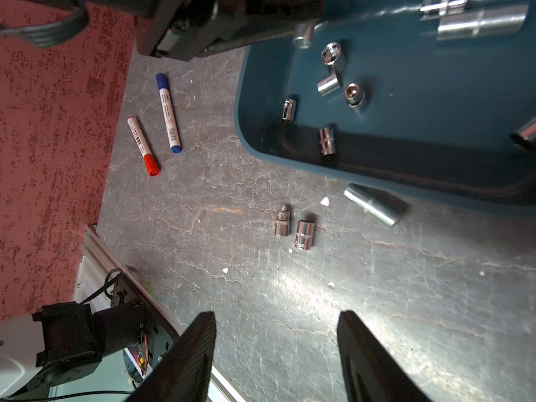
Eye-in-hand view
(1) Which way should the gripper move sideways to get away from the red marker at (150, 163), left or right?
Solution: right
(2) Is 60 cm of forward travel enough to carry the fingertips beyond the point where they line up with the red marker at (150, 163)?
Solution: yes
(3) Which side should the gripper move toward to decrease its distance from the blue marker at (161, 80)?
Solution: left
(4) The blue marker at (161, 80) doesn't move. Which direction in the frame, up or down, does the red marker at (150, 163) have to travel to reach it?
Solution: up
